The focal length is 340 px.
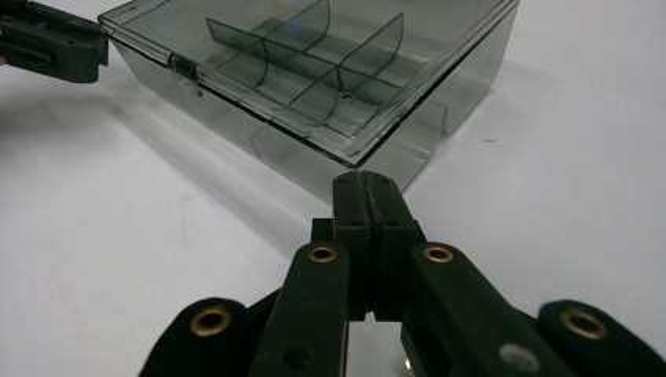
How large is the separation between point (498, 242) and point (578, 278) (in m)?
0.03

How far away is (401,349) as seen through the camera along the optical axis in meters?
0.12

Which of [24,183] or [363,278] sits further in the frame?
[24,183]

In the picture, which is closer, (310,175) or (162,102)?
(310,175)

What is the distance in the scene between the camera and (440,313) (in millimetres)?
57

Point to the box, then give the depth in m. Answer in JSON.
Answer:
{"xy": [314, 71], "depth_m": 0.190}

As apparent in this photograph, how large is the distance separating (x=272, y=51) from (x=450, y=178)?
0.13m

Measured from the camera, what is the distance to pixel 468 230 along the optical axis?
138 mm

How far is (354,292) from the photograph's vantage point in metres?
0.08

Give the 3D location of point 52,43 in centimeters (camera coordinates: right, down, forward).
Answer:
(-14.2, -7.4, 17.2)

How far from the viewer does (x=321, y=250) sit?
7.2 centimetres

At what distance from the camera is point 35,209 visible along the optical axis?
0.18 metres

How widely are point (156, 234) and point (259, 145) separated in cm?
6.4

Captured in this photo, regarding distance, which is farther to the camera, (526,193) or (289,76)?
(289,76)

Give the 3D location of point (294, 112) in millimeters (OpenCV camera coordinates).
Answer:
(-14, -27, 123)

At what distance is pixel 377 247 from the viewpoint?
76 mm

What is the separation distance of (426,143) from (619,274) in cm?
8.3

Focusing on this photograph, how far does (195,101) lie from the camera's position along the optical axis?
170 mm
